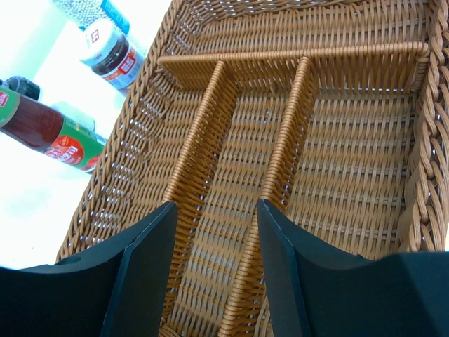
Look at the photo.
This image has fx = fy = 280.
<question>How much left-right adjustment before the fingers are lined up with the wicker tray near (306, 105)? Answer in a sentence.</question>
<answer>The side offset from the fingertips to the wicker tray works out to 7.6 centimetres right.</answer>
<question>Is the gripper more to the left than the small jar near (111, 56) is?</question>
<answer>no</answer>
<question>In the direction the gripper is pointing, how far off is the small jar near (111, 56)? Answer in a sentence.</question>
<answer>Along where the gripper points, the separation between its tips and the small jar near (111, 56) is 23.5 centimetres.</answer>
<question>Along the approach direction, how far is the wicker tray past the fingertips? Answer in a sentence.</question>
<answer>Looking down the gripper's axis, the fingertips are behind the wicker tray by 11.8 centimetres.</answer>
